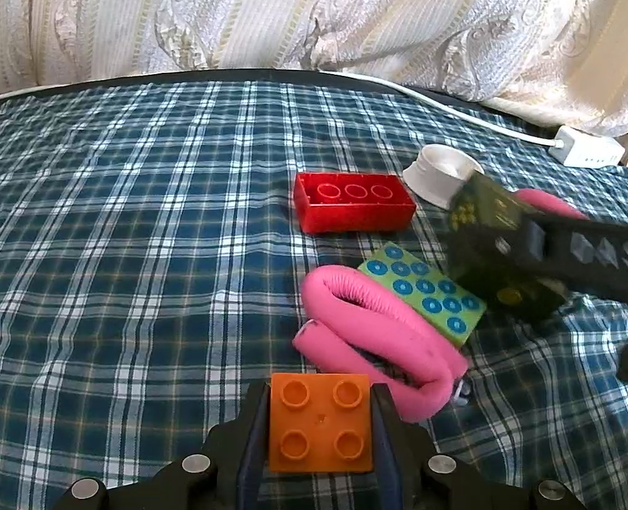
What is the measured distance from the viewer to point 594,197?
0.338 m

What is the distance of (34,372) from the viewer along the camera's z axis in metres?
0.123

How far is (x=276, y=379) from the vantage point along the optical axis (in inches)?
4.25

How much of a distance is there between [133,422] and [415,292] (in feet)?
0.435

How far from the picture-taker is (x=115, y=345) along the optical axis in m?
0.141

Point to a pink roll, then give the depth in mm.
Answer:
(375, 333), 146 mm

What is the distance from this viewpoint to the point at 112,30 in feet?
1.066

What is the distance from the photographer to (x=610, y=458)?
12.7 cm

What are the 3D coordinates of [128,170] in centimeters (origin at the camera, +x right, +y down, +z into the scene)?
(-12.7, -6.1, 23.3)

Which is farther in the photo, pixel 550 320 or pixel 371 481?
pixel 550 320

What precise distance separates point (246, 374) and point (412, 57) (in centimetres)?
40.2

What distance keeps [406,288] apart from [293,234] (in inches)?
2.76

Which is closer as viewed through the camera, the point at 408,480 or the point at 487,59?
the point at 408,480

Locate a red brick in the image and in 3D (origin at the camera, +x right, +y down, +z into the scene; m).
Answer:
[350,200], at (0.020, -0.031, 0.205)

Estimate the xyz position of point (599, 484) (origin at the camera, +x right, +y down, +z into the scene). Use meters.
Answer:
(0.141, 0.107, 0.117)

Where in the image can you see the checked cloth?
[42,277]

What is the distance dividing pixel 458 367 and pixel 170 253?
5.83 inches

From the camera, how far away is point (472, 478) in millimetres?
63

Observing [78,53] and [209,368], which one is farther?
[78,53]

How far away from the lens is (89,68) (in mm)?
356

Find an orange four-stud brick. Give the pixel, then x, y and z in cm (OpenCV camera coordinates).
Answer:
(320, 422), at (0.2, 4.9, 10.2)
